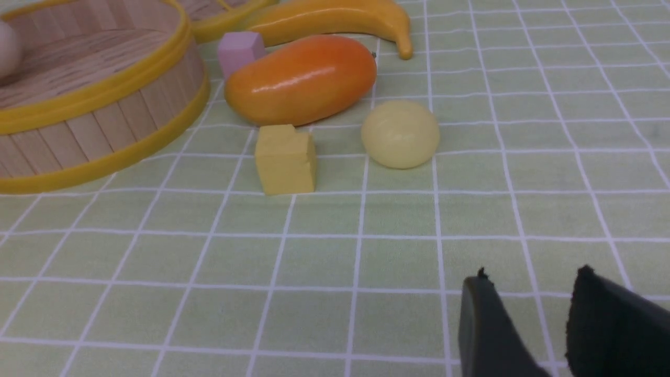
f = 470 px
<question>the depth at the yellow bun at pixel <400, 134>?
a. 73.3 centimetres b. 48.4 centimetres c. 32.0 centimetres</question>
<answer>c. 32.0 centimetres</answer>
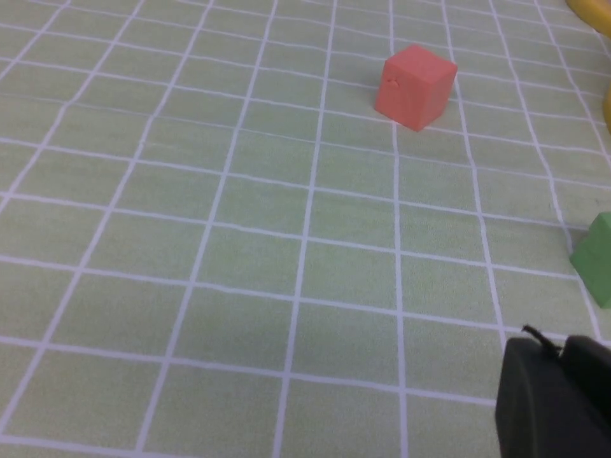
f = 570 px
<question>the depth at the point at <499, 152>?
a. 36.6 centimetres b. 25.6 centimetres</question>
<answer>a. 36.6 centimetres</answer>
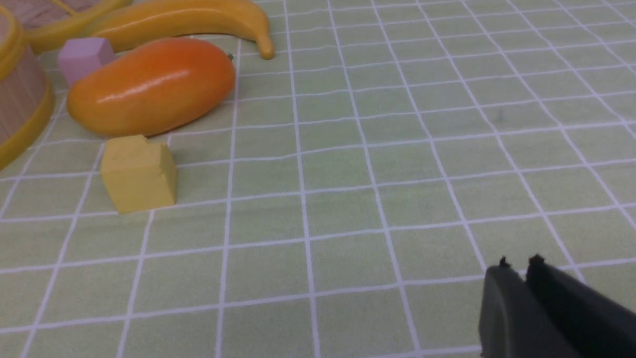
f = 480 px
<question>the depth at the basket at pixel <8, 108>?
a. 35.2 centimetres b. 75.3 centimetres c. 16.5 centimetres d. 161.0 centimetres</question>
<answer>a. 35.2 centimetres</answer>
